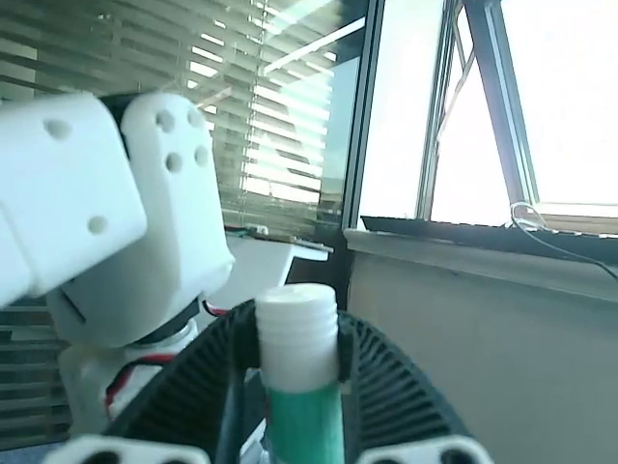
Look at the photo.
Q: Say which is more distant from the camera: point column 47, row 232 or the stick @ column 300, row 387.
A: the stick @ column 300, row 387
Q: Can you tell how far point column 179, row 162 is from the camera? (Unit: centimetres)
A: roughly 11.8 centimetres
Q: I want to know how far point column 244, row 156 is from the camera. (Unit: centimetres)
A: roughly 67.1 centimetres
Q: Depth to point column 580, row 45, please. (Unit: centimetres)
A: roughly 82.1 centimetres
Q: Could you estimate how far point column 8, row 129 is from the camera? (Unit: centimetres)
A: roughly 8.0 centimetres
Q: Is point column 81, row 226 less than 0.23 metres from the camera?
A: yes
